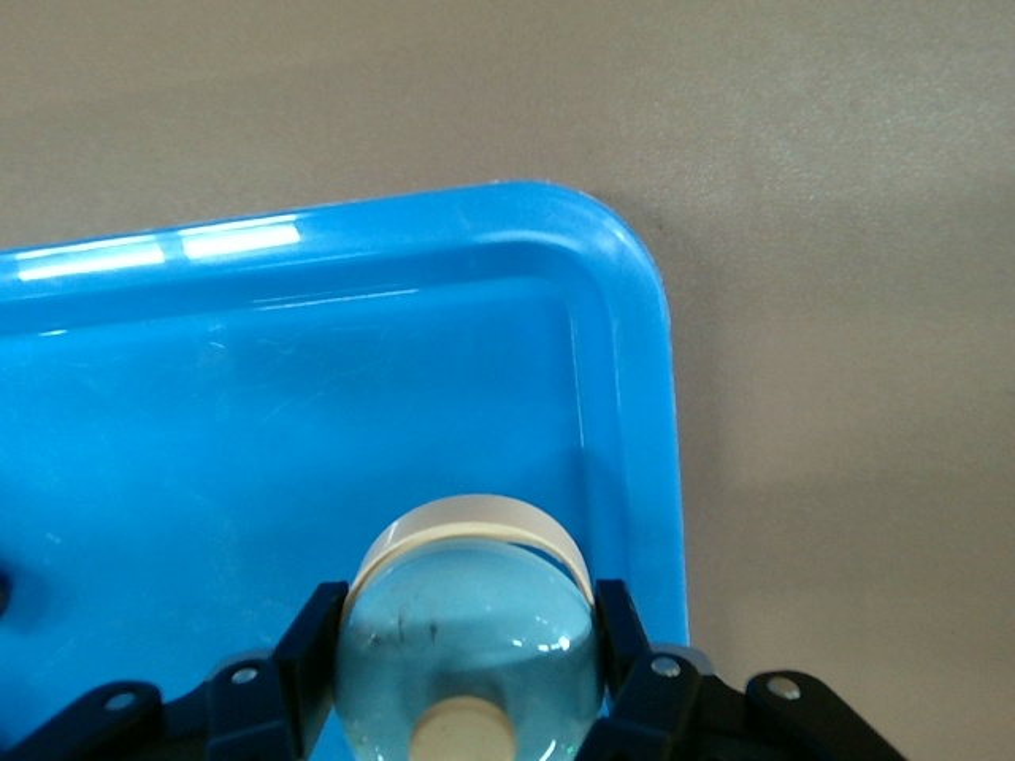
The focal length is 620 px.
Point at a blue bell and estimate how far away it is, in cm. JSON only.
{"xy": [468, 625], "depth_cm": 11.6}
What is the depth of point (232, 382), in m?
0.197
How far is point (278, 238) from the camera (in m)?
0.157
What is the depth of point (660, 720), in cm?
9.4
